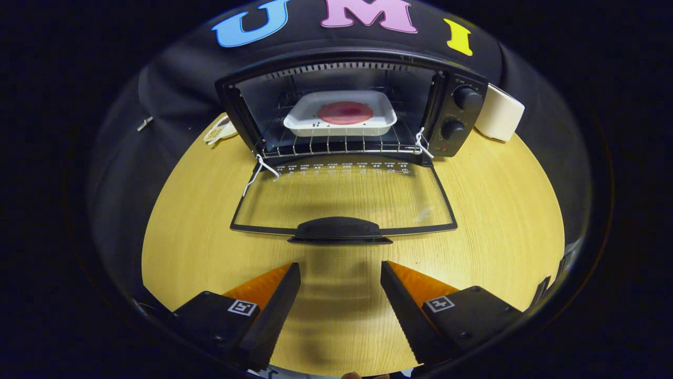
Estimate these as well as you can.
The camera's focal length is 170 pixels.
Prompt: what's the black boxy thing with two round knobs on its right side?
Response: it's a toaster oven.

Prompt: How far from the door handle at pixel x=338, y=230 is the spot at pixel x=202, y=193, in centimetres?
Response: 29.2

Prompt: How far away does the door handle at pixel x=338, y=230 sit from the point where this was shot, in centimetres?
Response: 19.1

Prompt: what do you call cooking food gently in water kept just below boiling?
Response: simmering

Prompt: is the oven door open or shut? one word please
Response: open

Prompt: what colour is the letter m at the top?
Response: pink

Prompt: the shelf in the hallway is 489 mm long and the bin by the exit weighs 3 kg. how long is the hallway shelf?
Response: the hallway shelf is 489 mm long.

